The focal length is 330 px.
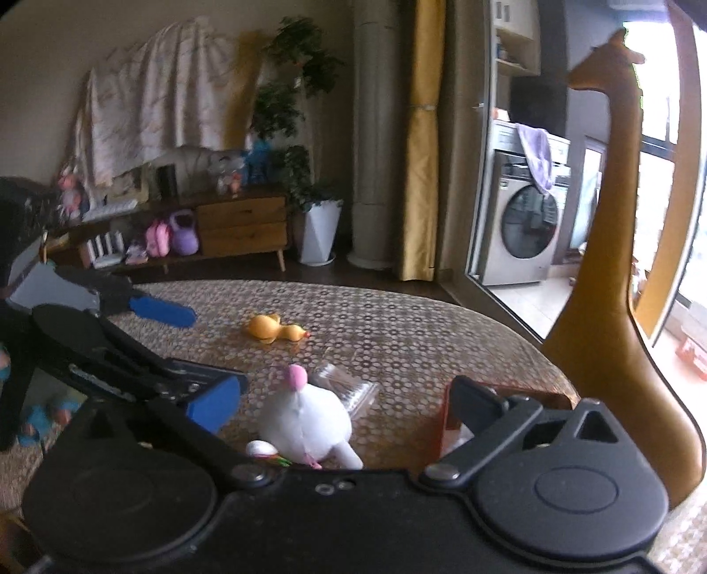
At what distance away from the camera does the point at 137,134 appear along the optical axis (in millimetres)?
1460

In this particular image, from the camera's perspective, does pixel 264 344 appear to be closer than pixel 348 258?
Yes

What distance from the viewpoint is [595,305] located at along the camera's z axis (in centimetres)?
63.2

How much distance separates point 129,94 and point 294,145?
1117mm

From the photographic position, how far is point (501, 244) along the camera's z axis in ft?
5.661

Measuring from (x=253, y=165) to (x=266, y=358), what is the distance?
64.05 inches

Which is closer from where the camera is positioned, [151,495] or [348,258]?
[151,495]

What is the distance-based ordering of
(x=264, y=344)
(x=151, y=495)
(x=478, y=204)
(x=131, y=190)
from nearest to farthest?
(x=151, y=495)
(x=264, y=344)
(x=478, y=204)
(x=131, y=190)

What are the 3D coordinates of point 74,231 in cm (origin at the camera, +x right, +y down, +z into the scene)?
(-174.0, -44.3, 151.7)

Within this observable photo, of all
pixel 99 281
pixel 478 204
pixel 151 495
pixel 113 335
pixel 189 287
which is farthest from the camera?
pixel 478 204

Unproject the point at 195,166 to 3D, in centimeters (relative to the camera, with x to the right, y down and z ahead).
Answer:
(-94.8, -84.0, 176.4)

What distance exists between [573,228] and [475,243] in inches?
39.61

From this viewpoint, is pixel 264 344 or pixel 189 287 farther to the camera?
pixel 189 287

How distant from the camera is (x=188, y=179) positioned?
1.791m

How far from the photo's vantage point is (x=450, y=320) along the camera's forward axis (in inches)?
24.52

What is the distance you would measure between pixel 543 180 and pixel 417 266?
903mm

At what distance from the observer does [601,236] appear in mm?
603

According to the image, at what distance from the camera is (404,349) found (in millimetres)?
545

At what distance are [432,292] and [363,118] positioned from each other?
101.2cm

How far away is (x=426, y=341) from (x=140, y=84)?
6.740ft

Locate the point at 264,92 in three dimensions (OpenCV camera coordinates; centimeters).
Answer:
(-44.3, -111.7, 145.6)

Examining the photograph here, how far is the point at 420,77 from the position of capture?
127.8 cm

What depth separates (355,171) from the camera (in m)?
1.744
